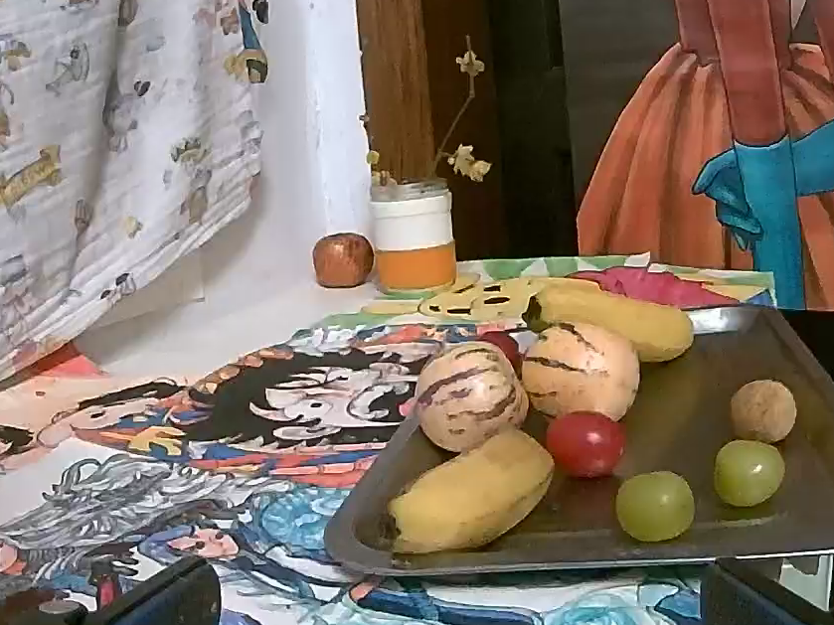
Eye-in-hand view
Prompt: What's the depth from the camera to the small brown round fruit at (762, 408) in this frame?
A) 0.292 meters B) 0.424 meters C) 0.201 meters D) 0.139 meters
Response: A) 0.292 meters

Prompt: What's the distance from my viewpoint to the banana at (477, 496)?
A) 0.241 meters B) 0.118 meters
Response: A) 0.241 meters

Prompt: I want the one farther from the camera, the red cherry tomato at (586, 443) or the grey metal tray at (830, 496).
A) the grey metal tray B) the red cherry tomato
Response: B) the red cherry tomato

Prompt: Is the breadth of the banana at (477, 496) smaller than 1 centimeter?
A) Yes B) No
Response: B) No

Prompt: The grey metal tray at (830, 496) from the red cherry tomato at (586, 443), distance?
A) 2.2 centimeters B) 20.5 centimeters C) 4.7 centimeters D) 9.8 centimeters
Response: D) 9.8 centimeters

